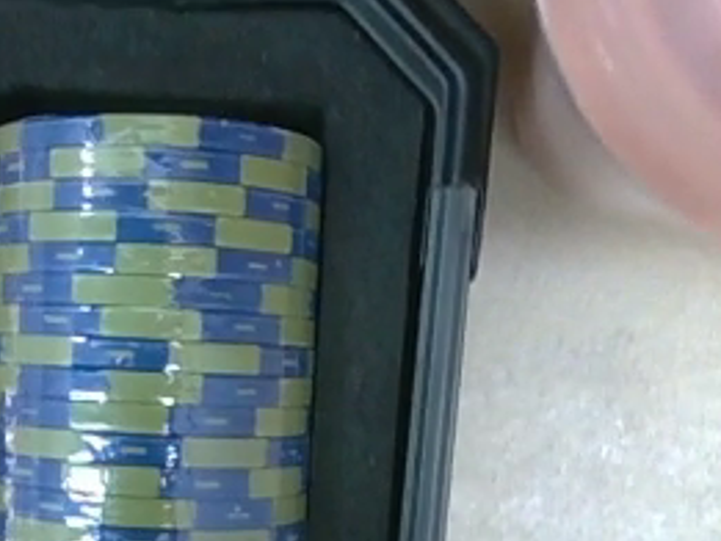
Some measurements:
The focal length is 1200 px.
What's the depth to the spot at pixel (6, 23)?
14.1 centimetres
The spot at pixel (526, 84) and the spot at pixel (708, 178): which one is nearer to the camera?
The spot at pixel (708, 178)
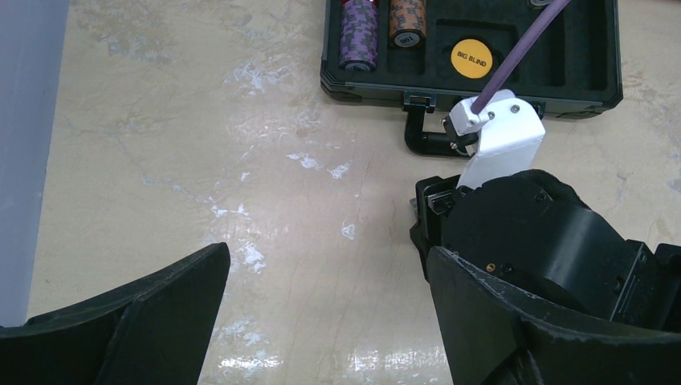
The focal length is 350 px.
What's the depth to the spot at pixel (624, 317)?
15.1 centimetres
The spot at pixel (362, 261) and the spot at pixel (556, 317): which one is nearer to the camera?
The spot at pixel (556, 317)
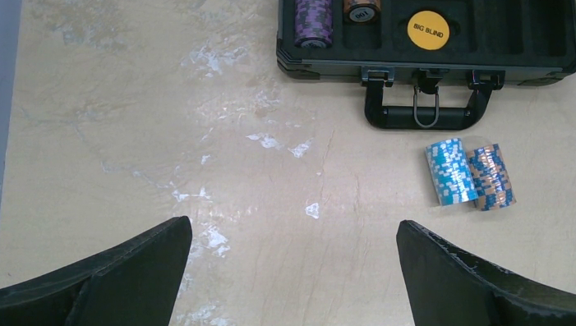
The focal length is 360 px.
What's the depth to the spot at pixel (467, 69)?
36.3 centimetres
